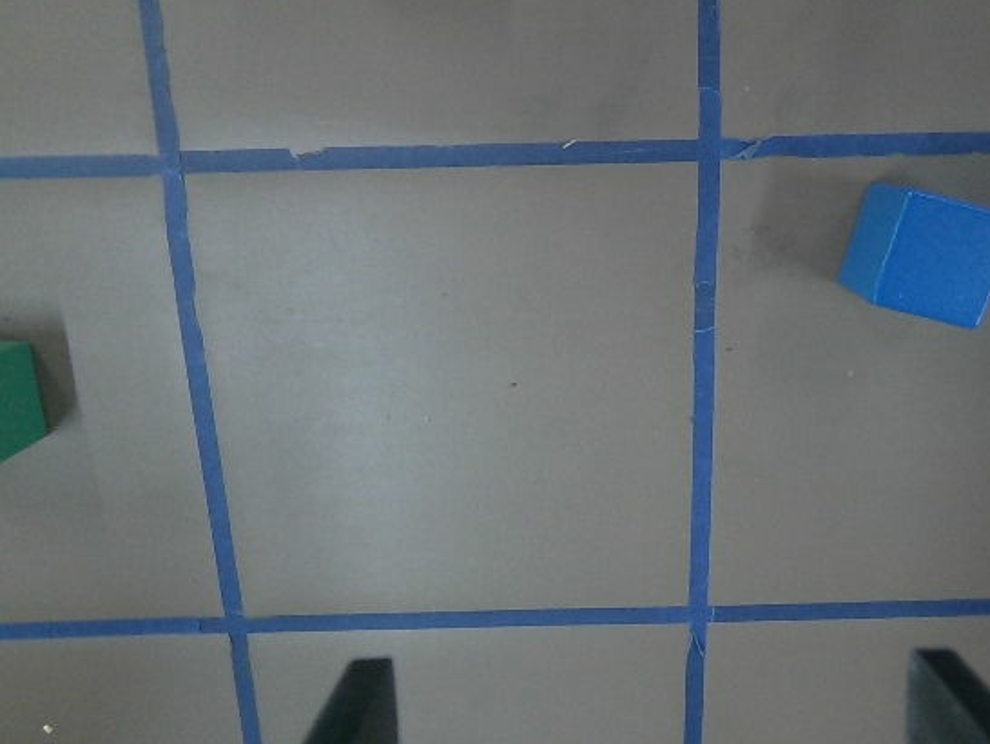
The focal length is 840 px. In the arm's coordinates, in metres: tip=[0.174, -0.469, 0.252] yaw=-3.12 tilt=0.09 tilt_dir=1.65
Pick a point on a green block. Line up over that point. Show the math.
Green block: at (22, 414)
Going straight down, the gripper lands at: (605, 379)
Gap right in the image ≈ -0.276 m
Gap up in the image ≈ -0.006 m
Image right, in the arm's axes = (cos(yaw), sin(yaw)) = (cos(-3.12), sin(-3.12)) = (-1.000, -0.022)
Image up, in the arm's axes = (-sin(yaw), cos(yaw)) = (0.022, -1.000)
Move = gap right · image right + gap up · image up = -0.276 · (-1.000, -0.022) + (-0.006) · (0.022, -1.000) = (0.276, 0.012) m
New position = tip + move = (0.174, -0.469) + (0.276, 0.012) = (0.450, -0.457) m
Distance to move = √(0.276² + 0.012²) = 0.276 m
Lined up before moving (within 0.02 m)? 0.276 ≥ 0.02, so no
